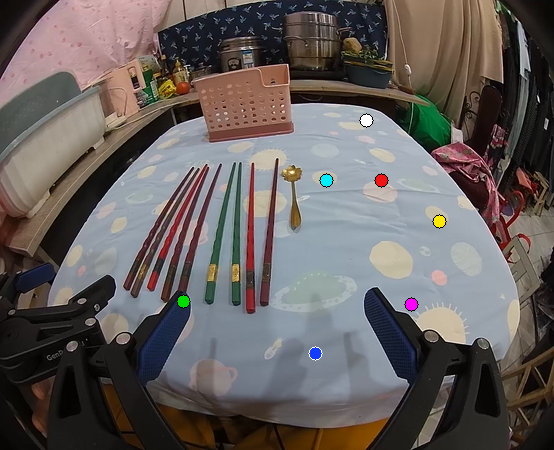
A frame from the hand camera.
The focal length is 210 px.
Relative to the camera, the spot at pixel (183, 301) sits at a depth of 9.9 centimeters.
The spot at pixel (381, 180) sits 27.7 centimeters from the camera.
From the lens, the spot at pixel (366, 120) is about 45.7 centimeters away.
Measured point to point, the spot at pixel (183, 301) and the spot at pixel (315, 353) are 10.6 centimeters apart.
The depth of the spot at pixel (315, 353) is 14.4 centimeters.
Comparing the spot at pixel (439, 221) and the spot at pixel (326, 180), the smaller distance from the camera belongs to the spot at pixel (439, 221).
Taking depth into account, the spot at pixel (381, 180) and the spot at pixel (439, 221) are 10.3 centimeters apart.
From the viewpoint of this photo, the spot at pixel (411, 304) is 15.8 centimeters away.
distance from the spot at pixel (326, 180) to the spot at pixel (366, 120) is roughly 31.3 centimeters
